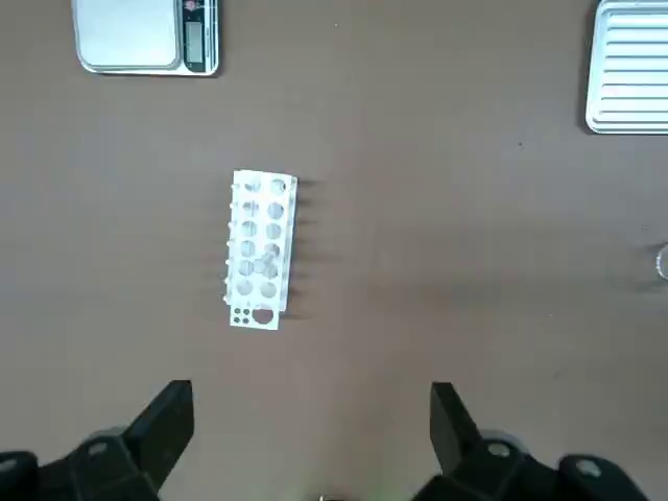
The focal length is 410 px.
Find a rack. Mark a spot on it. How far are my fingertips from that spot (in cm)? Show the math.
Where the fingertips would meet: at (314, 387), depth ~ 15.6 cm
Rack: at (262, 252), depth ~ 56.6 cm
Forward = object depth - fingertip depth = 56.6 - 15.6 = 41.0 cm
Right of the fingertips ~ -9.4 cm
Down from the fingertips ~ -5.7 cm
Straight-line distance = sqrt(forward**2 + right**2 + down**2) = sqrt(41.0**2 + (-9.4)**2 + (-5.7)**2) = 42.4 cm
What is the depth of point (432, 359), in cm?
69.4
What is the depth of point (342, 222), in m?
0.656
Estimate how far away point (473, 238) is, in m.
0.660
